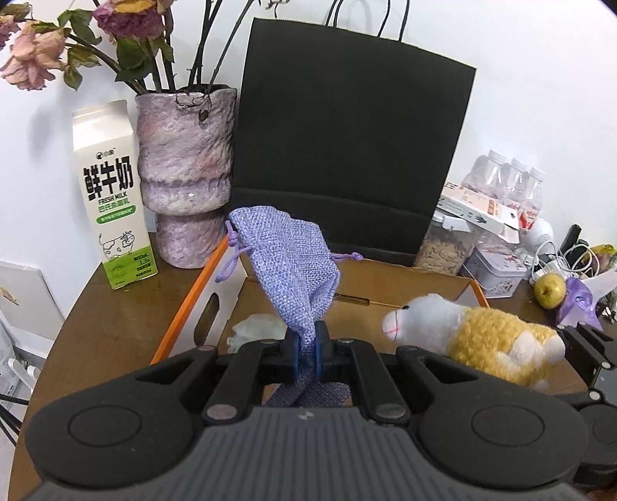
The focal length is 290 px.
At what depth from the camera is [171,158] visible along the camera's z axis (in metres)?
0.27

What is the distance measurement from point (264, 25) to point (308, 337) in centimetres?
29.2

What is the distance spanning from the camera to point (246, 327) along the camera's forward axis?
25.0 centimetres

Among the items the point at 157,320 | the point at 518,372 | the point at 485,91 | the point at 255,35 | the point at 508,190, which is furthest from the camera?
the point at 508,190

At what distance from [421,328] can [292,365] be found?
0.10 metres

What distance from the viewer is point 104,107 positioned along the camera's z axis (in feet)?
0.75

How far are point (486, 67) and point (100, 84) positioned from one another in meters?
0.61

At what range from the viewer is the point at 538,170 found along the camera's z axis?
0.40m

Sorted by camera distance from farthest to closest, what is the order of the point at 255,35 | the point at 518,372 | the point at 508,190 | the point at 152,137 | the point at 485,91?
the point at 508,190 → the point at 485,91 → the point at 152,137 → the point at 255,35 → the point at 518,372

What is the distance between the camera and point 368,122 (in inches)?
11.06

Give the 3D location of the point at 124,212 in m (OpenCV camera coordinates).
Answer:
(-0.212, -0.052, 0.284)

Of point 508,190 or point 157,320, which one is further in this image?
point 508,190

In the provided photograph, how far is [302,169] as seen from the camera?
12.34 inches

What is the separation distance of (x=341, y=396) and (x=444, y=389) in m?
0.08

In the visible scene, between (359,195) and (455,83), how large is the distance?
177mm

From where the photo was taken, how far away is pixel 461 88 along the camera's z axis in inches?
9.53

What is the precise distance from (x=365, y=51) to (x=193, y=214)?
26.5 centimetres

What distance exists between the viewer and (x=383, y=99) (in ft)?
0.87

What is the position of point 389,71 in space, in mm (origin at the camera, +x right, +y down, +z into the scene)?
(86, -193, 247)

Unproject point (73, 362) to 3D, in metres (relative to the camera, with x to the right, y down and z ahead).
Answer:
(-0.259, 0.117, 0.224)

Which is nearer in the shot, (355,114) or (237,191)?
(355,114)

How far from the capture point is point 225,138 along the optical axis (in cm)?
29.9
